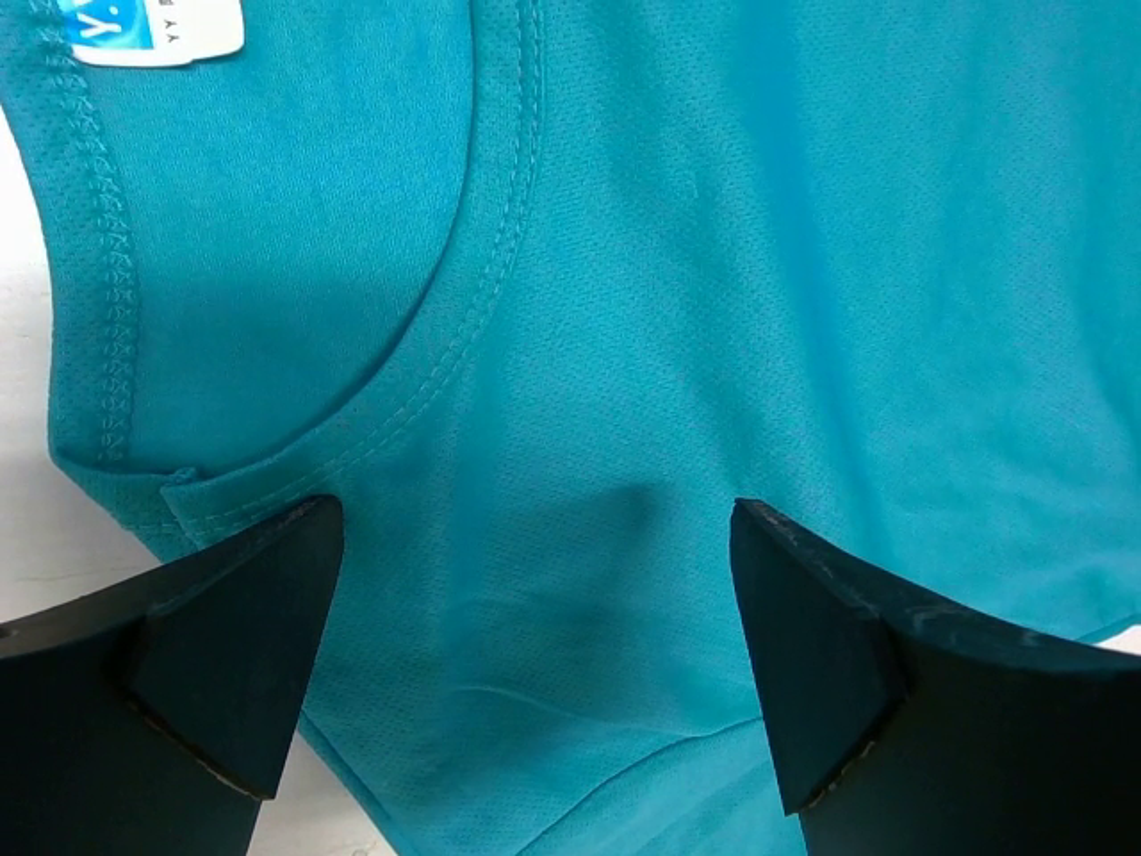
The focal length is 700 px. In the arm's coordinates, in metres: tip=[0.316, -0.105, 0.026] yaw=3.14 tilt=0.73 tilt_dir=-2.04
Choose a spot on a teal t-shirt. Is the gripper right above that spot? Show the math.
Teal t-shirt: at (541, 280)
Where the gripper would land: (509, 496)
Error right in the image ≈ 0.008 m
Error up in the image ≈ 0.049 m
Image right, in the arm's axes = (cos(yaw), sin(yaw)) = (cos(3.14), sin(3.14)) = (-1.000, 0.002)
Image up, in the arm's axes = (-sin(yaw), cos(yaw)) = (-0.002, -1.000)
Move = error right × image right + error up × image up = 0.008 × (-1.000, 0.002) + 0.049 × (-0.002, -1.000) = (-0.008, -0.049) m
New position = tip + move = (0.316, -0.105) + (-0.008, -0.049) = (0.308, -0.154) m
Length of the move = √((-0.008)² + (-0.049)²) = 0.050 m
Lined up (within 0.02 m)? 0.050 ≥ 0.02, so no
